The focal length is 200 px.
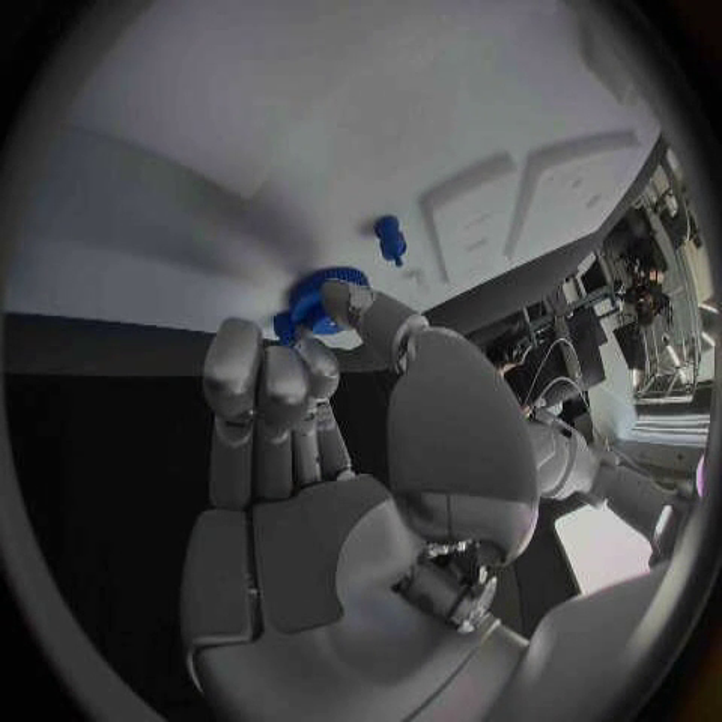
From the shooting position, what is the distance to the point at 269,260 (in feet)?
0.328

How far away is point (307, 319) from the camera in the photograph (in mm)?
140

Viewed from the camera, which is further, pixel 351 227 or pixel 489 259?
pixel 489 259

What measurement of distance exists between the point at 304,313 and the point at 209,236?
0.076 meters

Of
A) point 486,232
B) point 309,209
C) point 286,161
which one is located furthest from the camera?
point 486,232

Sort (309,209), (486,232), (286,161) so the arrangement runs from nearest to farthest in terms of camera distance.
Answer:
(286,161), (309,209), (486,232)

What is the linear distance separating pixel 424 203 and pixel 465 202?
2.2 cm

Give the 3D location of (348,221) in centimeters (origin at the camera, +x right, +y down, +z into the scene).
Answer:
(-0.3, -5.5, 9.2)

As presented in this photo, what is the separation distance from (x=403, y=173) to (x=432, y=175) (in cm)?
1.5

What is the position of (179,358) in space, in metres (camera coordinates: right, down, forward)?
(-0.187, -0.002, 0.169)

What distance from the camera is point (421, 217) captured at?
99mm

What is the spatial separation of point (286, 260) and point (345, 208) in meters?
0.041

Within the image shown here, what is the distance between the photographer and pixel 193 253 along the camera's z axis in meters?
0.073

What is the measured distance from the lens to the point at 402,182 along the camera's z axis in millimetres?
77

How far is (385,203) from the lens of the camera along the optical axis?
0.087 meters

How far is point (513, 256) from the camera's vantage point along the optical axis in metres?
0.159

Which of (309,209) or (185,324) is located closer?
(309,209)

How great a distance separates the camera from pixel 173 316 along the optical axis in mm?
104

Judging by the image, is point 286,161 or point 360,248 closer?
point 286,161

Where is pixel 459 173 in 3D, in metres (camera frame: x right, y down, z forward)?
(0.051, -0.073, 0.074)

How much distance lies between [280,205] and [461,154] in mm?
81

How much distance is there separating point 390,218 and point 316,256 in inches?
1.75

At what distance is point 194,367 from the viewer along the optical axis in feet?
0.673
